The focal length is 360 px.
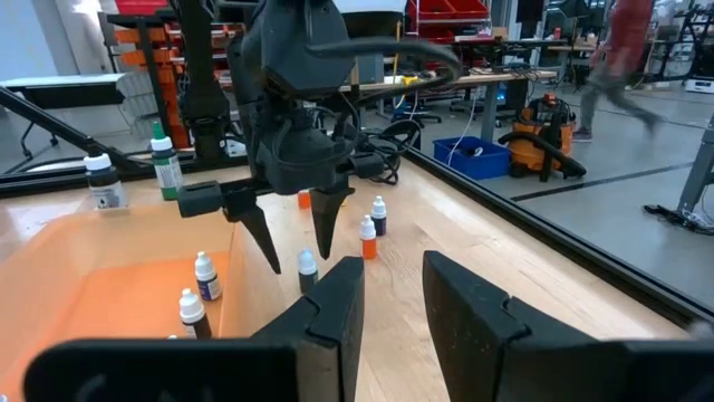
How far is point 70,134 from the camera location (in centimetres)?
59.0

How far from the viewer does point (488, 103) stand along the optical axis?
288.6cm

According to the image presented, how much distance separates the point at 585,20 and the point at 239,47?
5.567 metres

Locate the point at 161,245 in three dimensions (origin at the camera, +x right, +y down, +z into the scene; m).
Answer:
(-0.228, 0.048, 0.412)

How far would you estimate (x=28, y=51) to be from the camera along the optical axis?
11.336 feet

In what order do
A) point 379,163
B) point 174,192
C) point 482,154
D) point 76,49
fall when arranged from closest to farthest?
point 379,163, point 174,192, point 482,154, point 76,49

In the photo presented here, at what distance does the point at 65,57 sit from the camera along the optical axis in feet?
12.057

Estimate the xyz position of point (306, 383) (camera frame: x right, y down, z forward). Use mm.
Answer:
(-5, 18, 37)

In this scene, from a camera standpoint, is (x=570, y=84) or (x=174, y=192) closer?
(x=174, y=192)

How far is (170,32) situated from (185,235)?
231.0 centimetres

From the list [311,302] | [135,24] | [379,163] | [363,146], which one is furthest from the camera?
[135,24]

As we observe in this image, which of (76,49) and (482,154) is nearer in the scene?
(482,154)

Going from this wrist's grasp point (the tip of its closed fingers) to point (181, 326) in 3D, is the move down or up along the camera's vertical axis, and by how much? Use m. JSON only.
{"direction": "down", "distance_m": 0.089}

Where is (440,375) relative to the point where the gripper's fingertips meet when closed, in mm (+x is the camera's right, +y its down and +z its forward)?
(47, 105, 147)

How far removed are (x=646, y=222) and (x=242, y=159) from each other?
7.510ft

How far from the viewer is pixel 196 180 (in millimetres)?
647

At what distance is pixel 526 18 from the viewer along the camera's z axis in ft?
11.541

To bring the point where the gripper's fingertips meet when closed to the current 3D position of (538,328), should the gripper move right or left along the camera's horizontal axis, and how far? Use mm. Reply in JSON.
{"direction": "right", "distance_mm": 20}

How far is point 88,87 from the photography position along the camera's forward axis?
3363 mm

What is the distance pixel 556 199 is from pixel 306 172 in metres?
2.473

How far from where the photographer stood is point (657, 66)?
447.9 cm

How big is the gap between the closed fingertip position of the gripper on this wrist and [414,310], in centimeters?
22.6

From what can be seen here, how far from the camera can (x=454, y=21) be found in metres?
3.424

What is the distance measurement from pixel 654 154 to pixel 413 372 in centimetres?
372.5

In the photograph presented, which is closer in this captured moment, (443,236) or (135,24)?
(443,236)

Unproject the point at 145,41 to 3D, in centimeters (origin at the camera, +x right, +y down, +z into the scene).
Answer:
(-135.4, -102.3, 225.6)

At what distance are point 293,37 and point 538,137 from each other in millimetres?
2674
